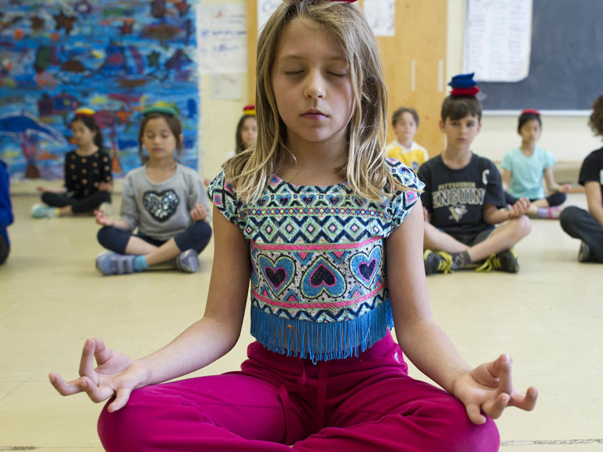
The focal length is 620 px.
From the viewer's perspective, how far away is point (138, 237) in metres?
2.64

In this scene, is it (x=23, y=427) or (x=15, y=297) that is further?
(x=15, y=297)

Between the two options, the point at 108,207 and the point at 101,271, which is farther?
the point at 108,207

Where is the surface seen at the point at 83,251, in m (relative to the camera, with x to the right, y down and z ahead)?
(-1.07, 0.13, 2.99)

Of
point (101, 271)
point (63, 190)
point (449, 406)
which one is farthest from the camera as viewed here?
point (63, 190)

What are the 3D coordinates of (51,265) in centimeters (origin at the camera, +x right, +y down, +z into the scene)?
(-108, 17, 263)

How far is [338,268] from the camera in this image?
0.90 meters

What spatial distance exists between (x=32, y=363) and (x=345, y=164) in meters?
0.96

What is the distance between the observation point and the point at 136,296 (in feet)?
6.92

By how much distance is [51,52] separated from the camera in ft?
17.9

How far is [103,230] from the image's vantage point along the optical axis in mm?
2592

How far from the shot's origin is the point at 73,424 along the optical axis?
1.15 metres

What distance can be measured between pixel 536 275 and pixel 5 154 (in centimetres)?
486

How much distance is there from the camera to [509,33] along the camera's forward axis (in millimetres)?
5152

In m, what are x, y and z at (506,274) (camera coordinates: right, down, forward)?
(0.80, 0.19, 2.44)

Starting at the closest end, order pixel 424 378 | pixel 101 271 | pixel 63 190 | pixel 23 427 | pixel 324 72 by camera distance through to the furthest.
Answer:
pixel 324 72
pixel 23 427
pixel 424 378
pixel 101 271
pixel 63 190

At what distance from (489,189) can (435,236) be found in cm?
35

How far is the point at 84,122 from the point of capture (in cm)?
439

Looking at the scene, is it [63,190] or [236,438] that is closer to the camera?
[236,438]

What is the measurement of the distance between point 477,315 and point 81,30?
480cm

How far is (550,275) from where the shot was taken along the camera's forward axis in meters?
2.39

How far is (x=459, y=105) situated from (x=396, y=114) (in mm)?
1335

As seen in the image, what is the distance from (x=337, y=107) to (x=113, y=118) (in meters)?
5.01
